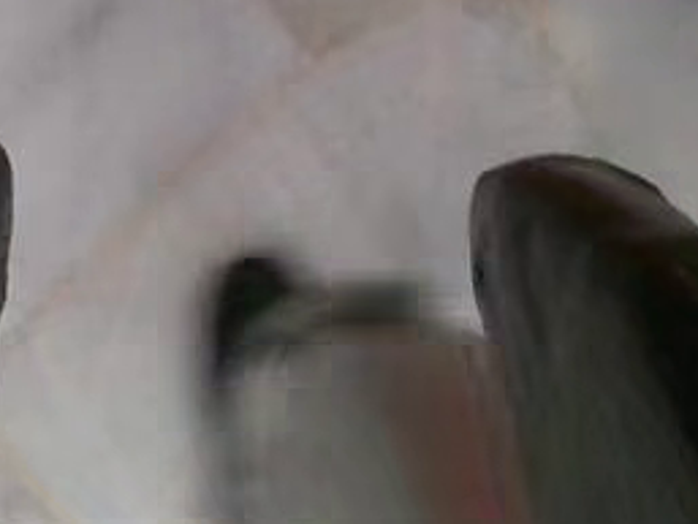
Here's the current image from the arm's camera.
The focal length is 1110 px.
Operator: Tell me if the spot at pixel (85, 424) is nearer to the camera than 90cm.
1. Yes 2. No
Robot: 1
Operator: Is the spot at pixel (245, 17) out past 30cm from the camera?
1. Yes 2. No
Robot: 1
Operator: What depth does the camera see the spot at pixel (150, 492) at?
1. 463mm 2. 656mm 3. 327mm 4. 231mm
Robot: 2
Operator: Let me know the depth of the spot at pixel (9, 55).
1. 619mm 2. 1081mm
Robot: 1
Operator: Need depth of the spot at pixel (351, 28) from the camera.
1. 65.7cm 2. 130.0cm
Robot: 1
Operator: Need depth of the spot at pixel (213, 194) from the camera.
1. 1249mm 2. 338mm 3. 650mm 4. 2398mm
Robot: 3
